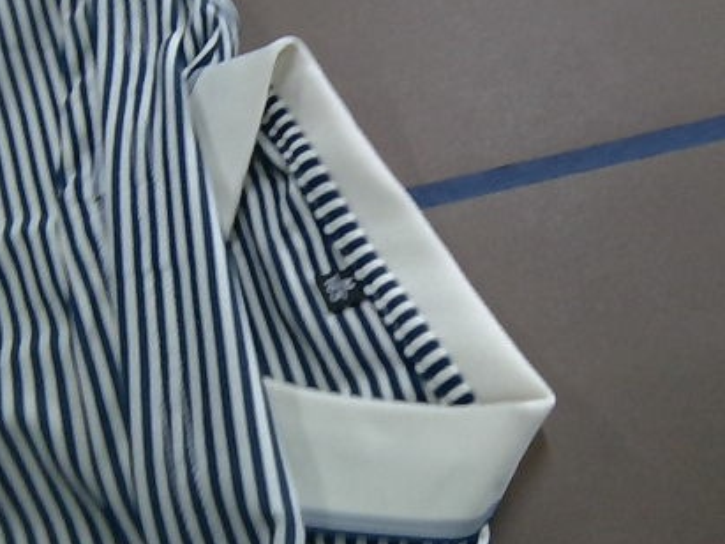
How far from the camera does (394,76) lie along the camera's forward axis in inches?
12.45

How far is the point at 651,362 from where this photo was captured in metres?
0.255

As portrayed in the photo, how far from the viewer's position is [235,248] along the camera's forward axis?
27.0 cm

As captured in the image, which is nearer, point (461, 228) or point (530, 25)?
point (461, 228)

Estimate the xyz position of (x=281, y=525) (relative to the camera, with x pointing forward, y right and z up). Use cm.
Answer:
(22.2, -2.2, -6.9)

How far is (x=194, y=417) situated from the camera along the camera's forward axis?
237mm

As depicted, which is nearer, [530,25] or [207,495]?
[207,495]

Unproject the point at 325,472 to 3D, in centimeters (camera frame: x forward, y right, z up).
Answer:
(23.3, -1.1, -5.7)

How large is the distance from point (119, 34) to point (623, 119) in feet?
0.604

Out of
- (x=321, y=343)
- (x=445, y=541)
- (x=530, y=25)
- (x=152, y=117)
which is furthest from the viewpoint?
(x=530, y=25)

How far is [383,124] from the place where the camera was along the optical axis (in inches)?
12.06

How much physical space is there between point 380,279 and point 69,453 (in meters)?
0.105

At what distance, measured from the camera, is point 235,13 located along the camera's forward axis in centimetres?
31.6

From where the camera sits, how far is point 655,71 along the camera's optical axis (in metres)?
0.306

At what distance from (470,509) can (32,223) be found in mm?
170

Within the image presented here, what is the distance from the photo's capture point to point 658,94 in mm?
301

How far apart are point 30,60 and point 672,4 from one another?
245 mm

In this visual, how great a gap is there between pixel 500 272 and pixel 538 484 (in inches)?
2.84

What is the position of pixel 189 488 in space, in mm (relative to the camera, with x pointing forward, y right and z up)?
(228, -48, -60)

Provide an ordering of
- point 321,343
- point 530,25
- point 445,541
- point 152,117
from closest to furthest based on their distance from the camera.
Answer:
point 445,541 → point 321,343 → point 152,117 → point 530,25

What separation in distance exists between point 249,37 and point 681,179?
6.89 inches

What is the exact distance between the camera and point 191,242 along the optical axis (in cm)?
26.0

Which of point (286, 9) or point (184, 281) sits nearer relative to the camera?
point (184, 281)
